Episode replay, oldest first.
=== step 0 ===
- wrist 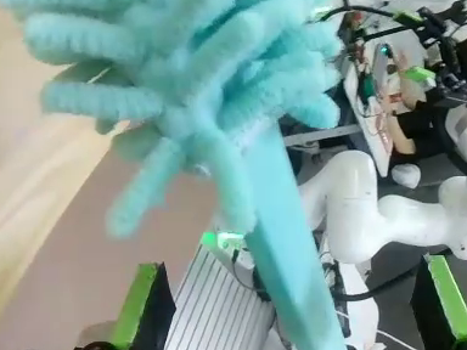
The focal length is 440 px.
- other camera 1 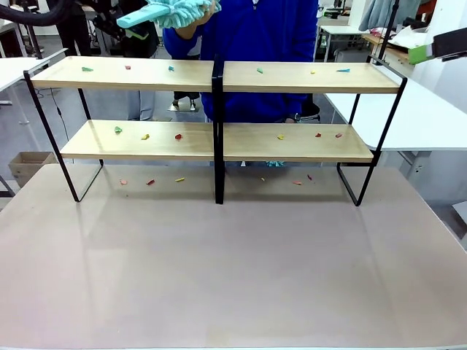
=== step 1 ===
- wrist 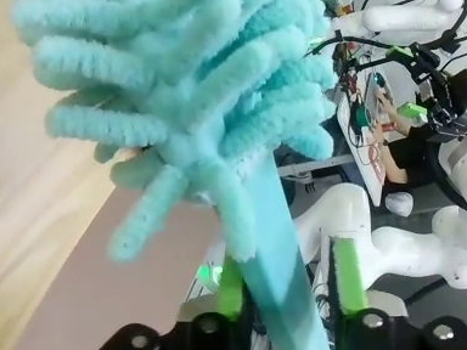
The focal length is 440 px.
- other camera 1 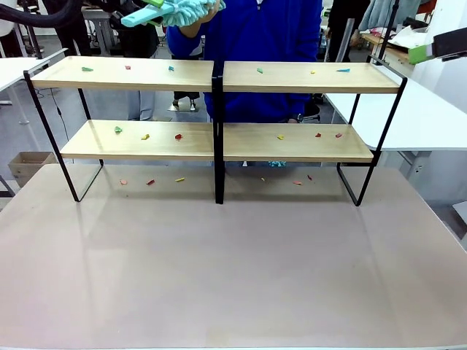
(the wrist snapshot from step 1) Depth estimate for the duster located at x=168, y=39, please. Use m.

0.09 m.

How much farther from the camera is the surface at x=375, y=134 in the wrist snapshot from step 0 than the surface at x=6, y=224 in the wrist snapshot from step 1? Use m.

1.92 m.

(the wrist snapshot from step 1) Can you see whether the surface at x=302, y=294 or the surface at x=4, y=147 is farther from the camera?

The surface at x=4, y=147.

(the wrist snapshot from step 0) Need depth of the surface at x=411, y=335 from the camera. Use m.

2.78 m.

